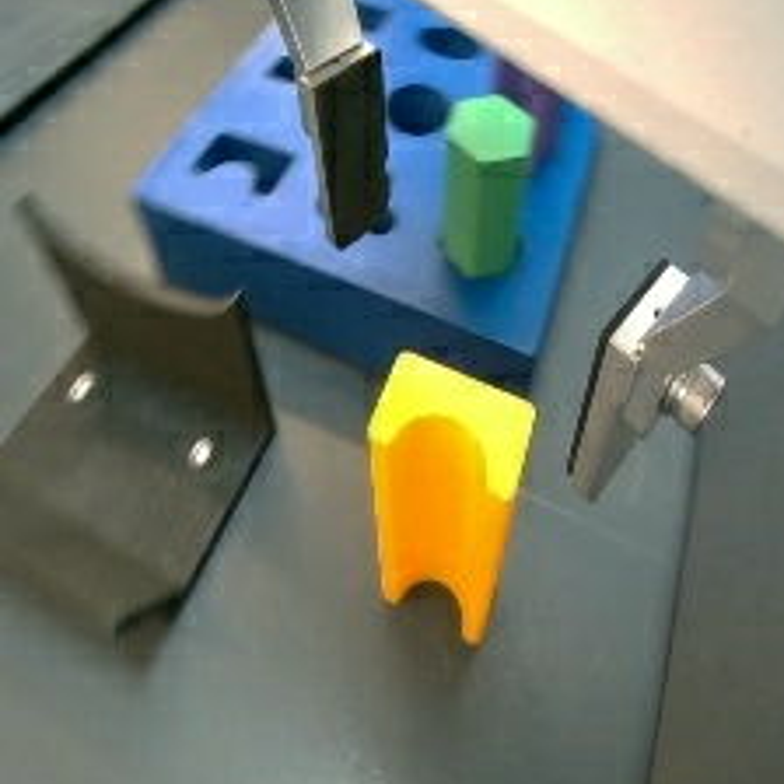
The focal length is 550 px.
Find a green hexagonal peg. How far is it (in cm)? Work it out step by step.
Location: (488, 187)
Endpoints: (447, 185), (524, 188)
Size in the image = √((524 − 447)² + (188 − 185)²) = 77 px
True size ≈ 3.5 cm
Depth = focal length × true size / size in the image = 550 × 3.5 / 77 = 25.0 cm
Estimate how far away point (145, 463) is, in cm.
27.0
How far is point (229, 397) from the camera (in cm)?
27.6
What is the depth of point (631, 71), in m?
0.071
